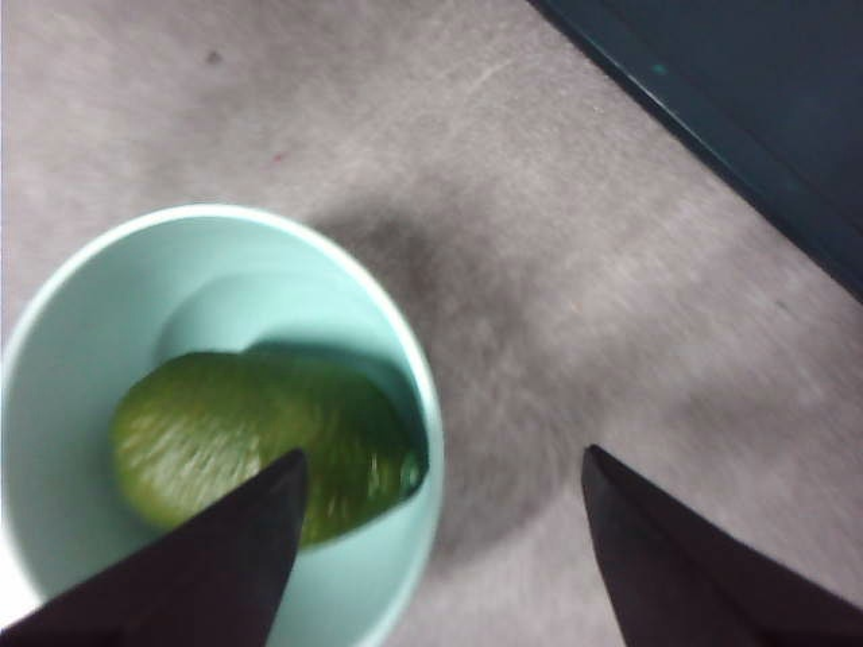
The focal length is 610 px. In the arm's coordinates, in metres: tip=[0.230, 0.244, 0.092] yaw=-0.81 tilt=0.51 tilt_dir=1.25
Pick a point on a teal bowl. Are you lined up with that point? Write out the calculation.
Teal bowl: at (198, 276)
Going straight down, the gripper lands at: (497, 433)
Gap right in the image ≈ -0.084 m
Gap up in the image ≈ 0.045 m
Image right, in the arm's axes = (cos(yaw), sin(yaw)) = (cos(-0.81), sin(-0.81)) = (0.689, -0.724)
Image up, in the arm's axes = (-sin(yaw), cos(yaw)) = (0.724, 0.689)
Move = gap right × image right + gap up × image up = -0.084 × (0.689, -0.724) + 0.045 × (0.724, 0.689) = (-0.025, 0.092) m
Goal = tip + move = (0.230, 0.244) + (-0.025, 0.092) = (0.205, 0.336) m
Length of the move = √((-0.025)² + 0.092²) = 0.095 m
Lined up (within 0.02 m)? 0.095 ≥ 0.02, so no
